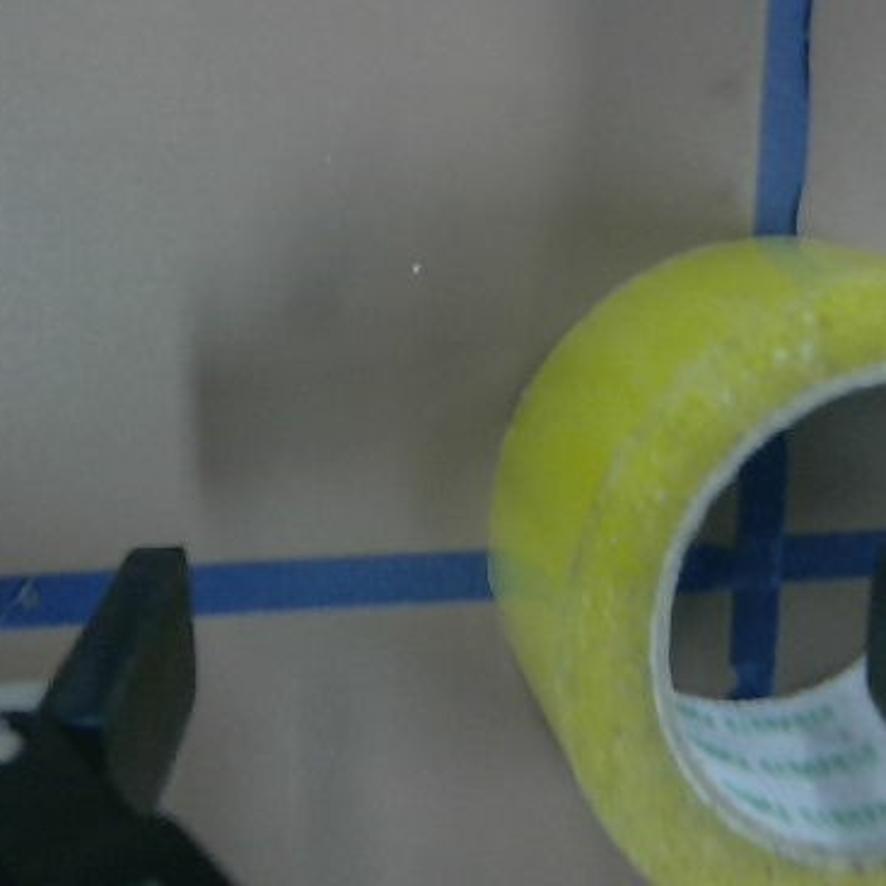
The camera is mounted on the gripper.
Based on the hand-eye camera, up or down to aim at the tape at (624, 450)? Up
What's the along-axis gap between the gripper tips and the tape at (624, 450)? 10mm
does the gripper need to shift right to line up with the tape at (624, 450)
(Y/N) Y
